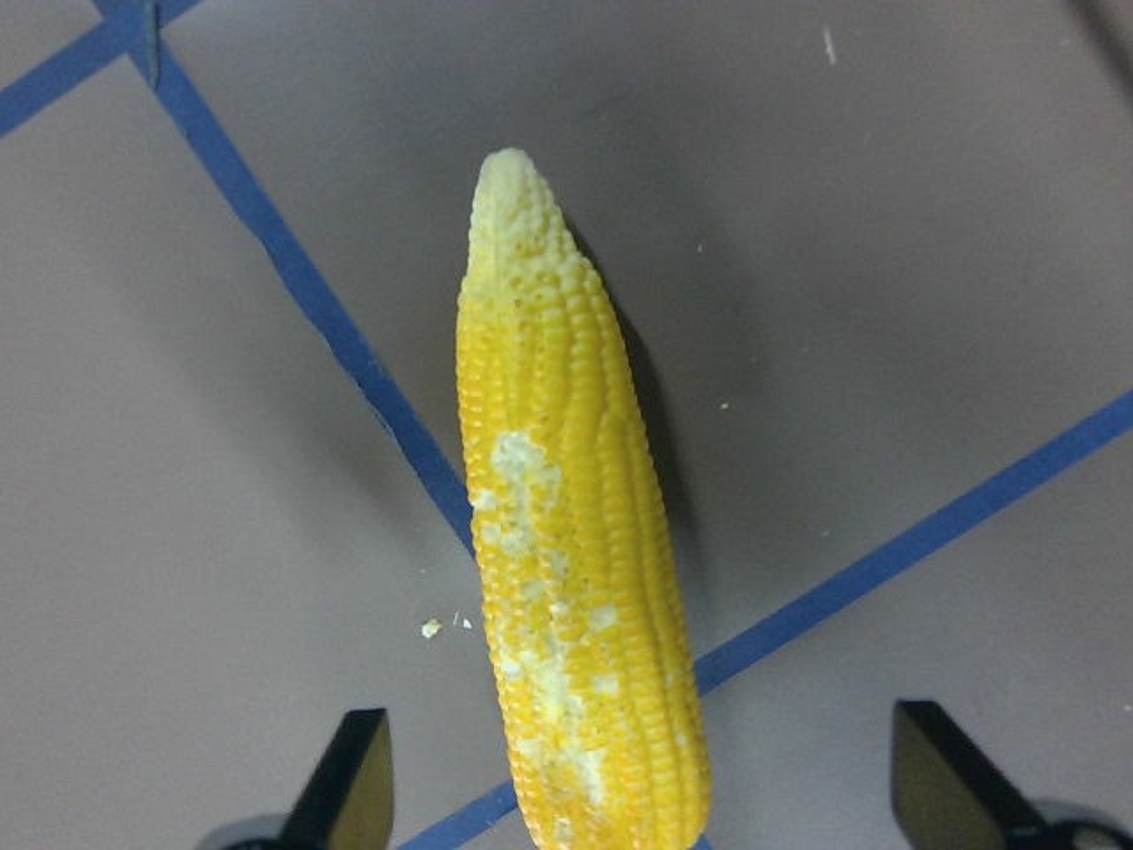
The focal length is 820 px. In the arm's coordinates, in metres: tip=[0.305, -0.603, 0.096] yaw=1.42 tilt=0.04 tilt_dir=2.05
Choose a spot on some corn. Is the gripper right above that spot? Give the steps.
Corn: pixel (585, 618)
Where the gripper would land: (619, 657)
Gap right in the picture ≈ -0.008 m
Gap up in the picture ≈ 0.010 m
Picture right, in the arm's axes = (cos(yaw), sin(yaw)) = (cos(1.42), sin(1.42)) = (0.150, 0.989)
Picture up, in the arm's axes = (-sin(yaw), cos(yaw)) = (-0.989, 0.150)
Move = gap right · picture right + gap up · picture up = -0.008 · (0.150, 0.989) + 0.010 · (-0.989, 0.150) = (-0.011, -0.006) m
New position = tip + move = (0.305, -0.603) + (-0.011, -0.006) = (0.294, -0.609) m
Length of the move = √((-0.011)² + (-0.006)²) = 0.013 m
Lined up (within 0.02 m)? 0.013 < 0.02, so yes
